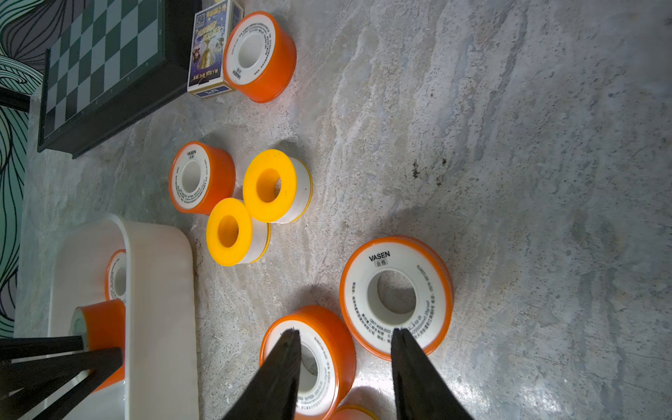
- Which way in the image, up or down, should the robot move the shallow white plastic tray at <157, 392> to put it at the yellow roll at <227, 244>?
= up
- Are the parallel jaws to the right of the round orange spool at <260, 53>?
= Yep
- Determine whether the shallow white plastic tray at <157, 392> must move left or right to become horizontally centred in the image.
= right
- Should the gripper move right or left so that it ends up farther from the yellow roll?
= right
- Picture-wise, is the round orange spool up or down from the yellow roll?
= up
